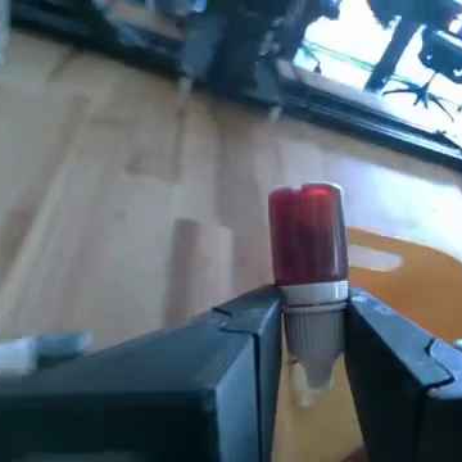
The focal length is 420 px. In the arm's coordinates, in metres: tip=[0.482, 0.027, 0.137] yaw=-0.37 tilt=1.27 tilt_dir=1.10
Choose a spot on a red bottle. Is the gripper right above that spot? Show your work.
Red bottle: at (307, 244)
Spot straight below the gripper: (317, 301)
Offset right in the picture ≈ -0.009 m
Offset up in the picture ≈ 0.001 m
Picture right, in the arm's axes = (cos(yaw), sin(yaw)) = (cos(-0.37), sin(-0.37)) = (0.932, -0.362)
Picture up, in the arm's axes = (-sin(yaw), cos(yaw)) = (0.362, 0.932)
Move = offset right × picture right + offset up × picture up = -0.009 × (0.932, -0.362) + 0.001 × (0.362, 0.932) = (-0.008, 0.004) m
Target = tip + move = (0.482, 0.027) + (-0.008, 0.004) = (0.474, 0.031) m
Distance to move = √((-0.008)² + 0.004²) = 0.009 m
Lined up (within 0.02 m)? 0.009 < 0.02, so yes
